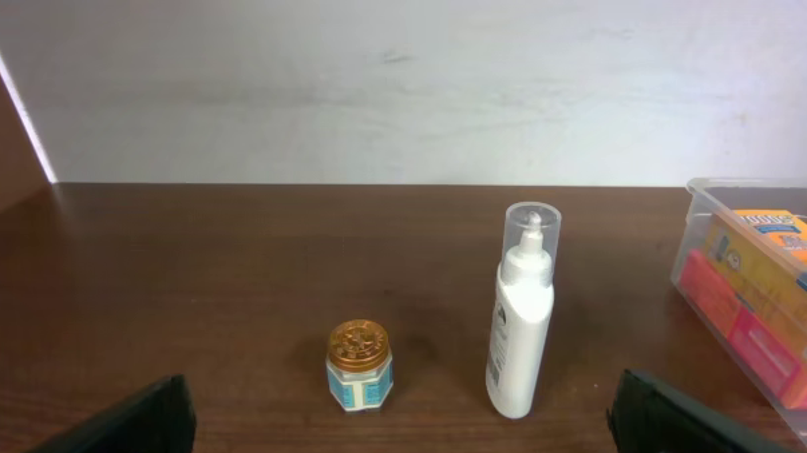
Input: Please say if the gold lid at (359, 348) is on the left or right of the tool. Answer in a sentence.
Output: To bring the tool in line with the gold lid at (359, 348), nudge it left.
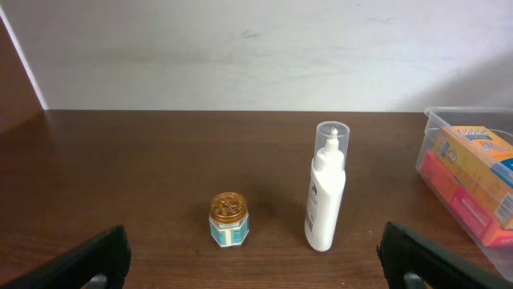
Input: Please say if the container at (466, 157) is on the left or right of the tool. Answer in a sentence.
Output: To bring the tool in line with the container at (466, 157), nudge it right.
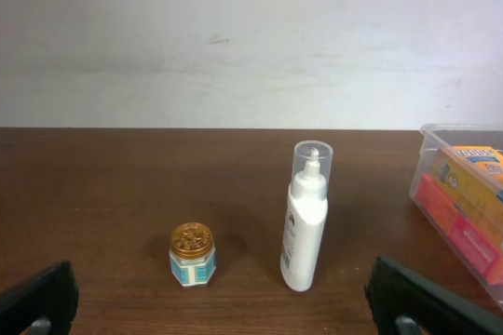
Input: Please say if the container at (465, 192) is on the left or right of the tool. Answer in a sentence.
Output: To bring the tool in line with the container at (465, 192), nudge it right.
